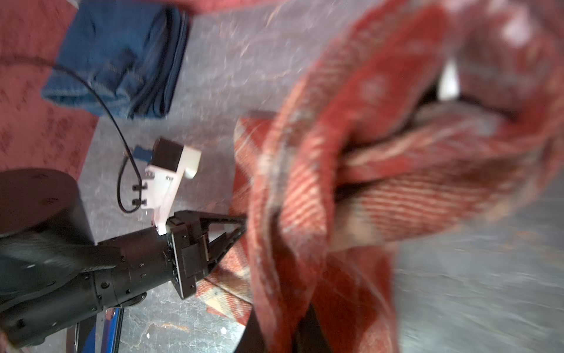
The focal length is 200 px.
- Can you tell how far the point at (148, 241) is from the camera (meters)? Round it.
- 0.19 m
- How far from the camera would you say the point at (416, 339) is (meters)? Round it.
- 0.20 m
- I'd like the distance from the camera to the point at (218, 211). I need it in meters. Round it.
- 0.31 m
- Estimate the distance that separates the point at (176, 279) and the point at (148, 241). I need it in meters. Round it.
- 0.04 m
- Which object lies further away from the lens, the point at (242, 66) or the point at (176, 279)?
- the point at (242, 66)
- Is the point at (90, 314) in front of the point at (469, 235), as seen from the camera?
- yes
